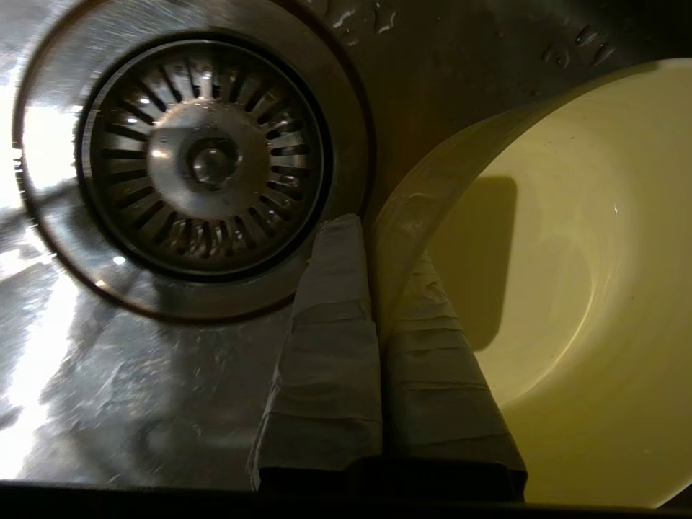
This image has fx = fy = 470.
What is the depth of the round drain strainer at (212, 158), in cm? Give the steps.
Physical size ≈ 8.5 cm
Edges: (83, 171), (322, 148)
Size in pixels = √((322 − 83)² + (171 − 148)²) = 240 px
Depth = focal length × physical size / size in pixels = 470 × 8.5 / 240 = 16.6 cm
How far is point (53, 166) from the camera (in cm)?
15.6
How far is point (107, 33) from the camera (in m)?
0.147
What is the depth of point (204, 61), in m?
0.158
